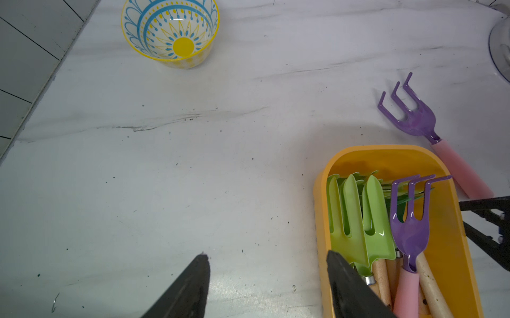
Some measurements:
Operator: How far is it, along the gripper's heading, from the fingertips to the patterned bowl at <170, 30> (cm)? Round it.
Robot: 28 cm
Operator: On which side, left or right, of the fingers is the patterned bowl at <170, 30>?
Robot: Left
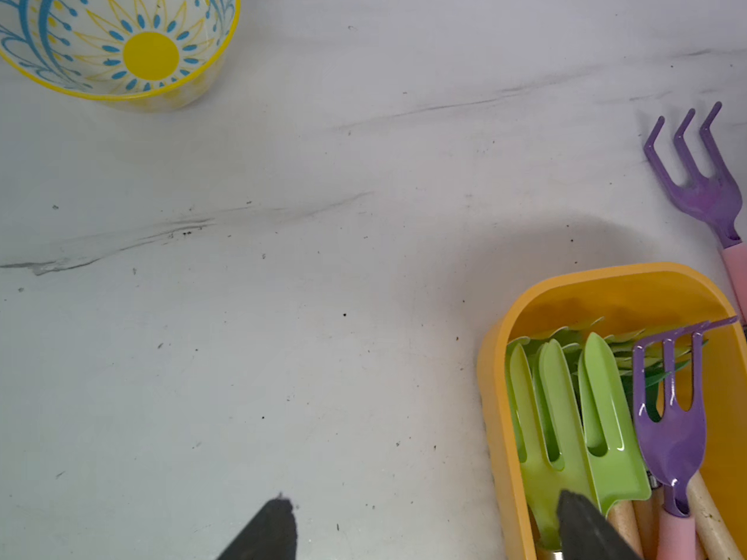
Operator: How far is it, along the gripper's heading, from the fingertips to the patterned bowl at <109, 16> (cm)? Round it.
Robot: 23 cm
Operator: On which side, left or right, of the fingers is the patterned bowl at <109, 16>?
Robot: Left
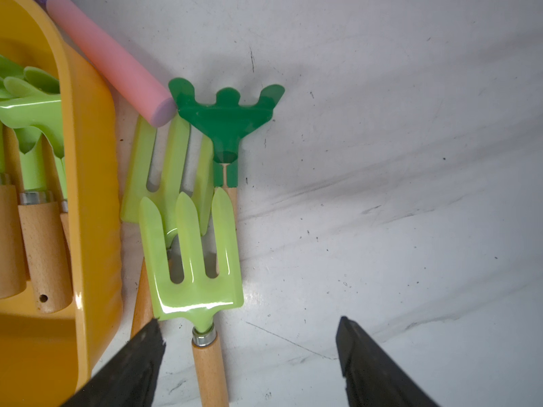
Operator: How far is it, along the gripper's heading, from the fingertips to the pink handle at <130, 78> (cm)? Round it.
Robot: 11 cm
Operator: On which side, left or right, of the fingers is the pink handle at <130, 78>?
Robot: Left
